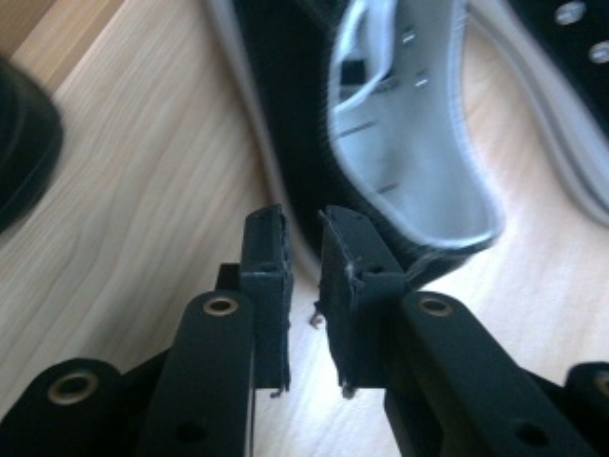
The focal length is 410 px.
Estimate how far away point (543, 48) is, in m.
0.195
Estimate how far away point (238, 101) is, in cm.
20.1
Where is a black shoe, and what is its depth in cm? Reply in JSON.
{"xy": [360, 130], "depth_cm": 17.2}
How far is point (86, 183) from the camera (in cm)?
18.7
